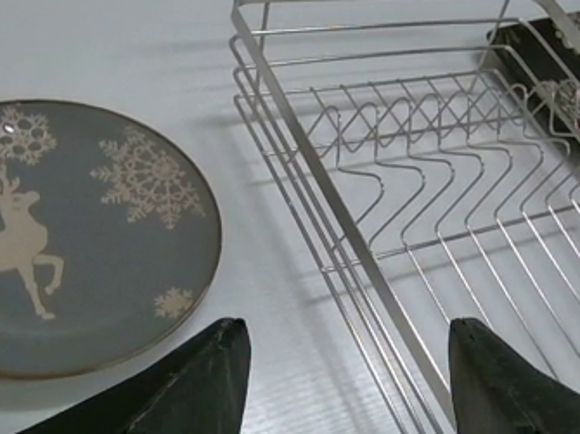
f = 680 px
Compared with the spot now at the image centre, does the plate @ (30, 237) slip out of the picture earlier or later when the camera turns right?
earlier
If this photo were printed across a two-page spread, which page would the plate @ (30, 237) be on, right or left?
left
